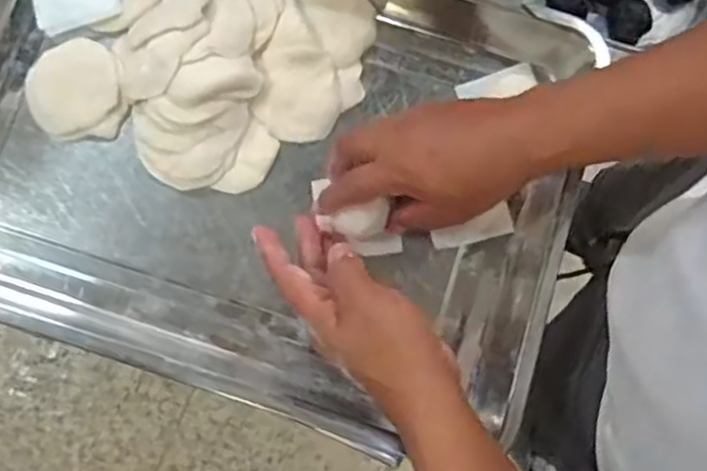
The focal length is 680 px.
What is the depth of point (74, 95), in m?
0.54
